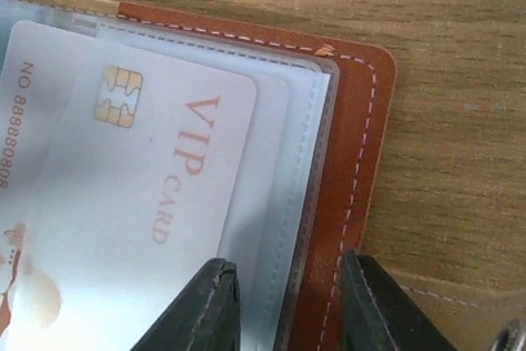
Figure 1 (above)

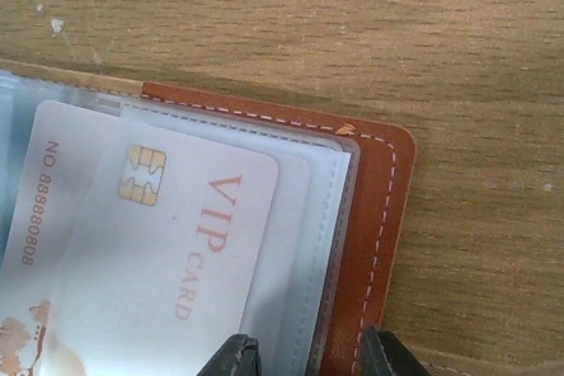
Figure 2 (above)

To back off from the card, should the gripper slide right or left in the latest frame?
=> right
